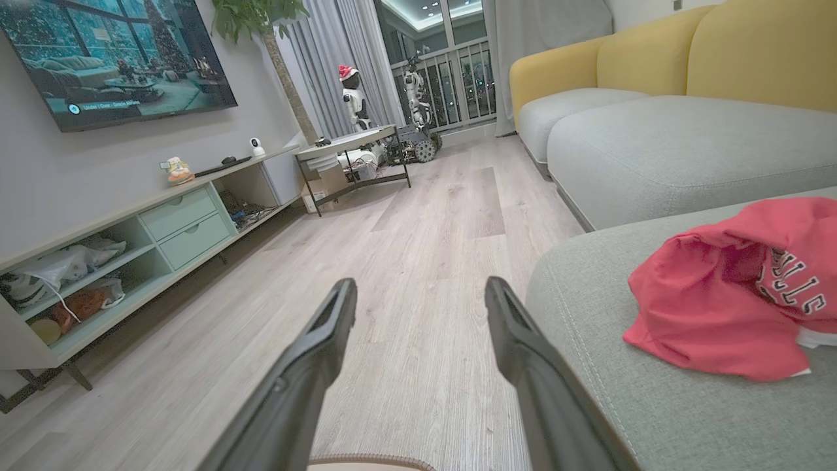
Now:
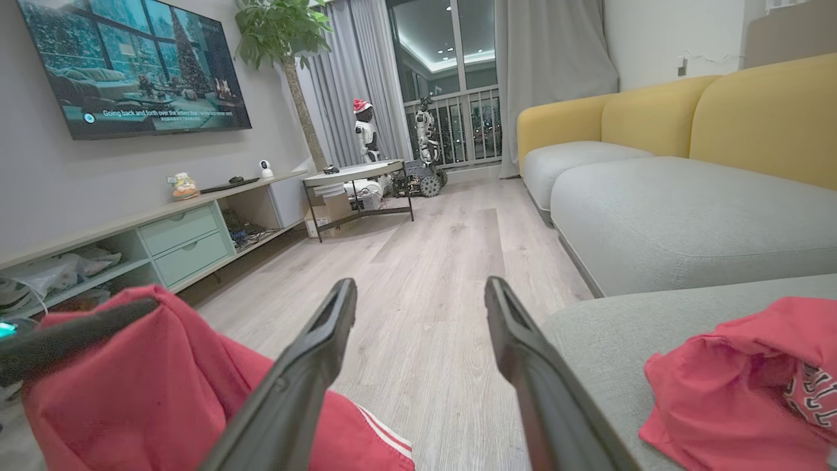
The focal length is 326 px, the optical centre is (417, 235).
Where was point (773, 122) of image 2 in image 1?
[768, 48]
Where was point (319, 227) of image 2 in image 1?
[317, 202]
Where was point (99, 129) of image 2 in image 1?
[86, 120]
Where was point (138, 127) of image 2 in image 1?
[124, 114]
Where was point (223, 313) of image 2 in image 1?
[234, 291]
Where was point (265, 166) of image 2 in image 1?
[256, 144]
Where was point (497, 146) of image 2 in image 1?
[491, 103]
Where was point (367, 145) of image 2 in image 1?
[357, 113]
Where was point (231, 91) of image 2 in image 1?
[212, 69]
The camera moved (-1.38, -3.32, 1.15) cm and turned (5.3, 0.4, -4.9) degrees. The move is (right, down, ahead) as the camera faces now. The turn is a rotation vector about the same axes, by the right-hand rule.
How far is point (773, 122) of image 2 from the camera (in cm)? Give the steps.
Match in image 1: (768, 48)
Lens distortion: too large to triangulate
Estimated depth ~ 97.6 cm
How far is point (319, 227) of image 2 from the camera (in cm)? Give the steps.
Match in image 1: (317, 202)
Lens distortion: small
Without the rotation = (317, 202) rotated by (-5.3, -0.4, 4.9) degrees = (317, 224)
Shift in y = 224 - 227 = -3 px, too small to triangulate
Estimated depth ~ 233.0 cm
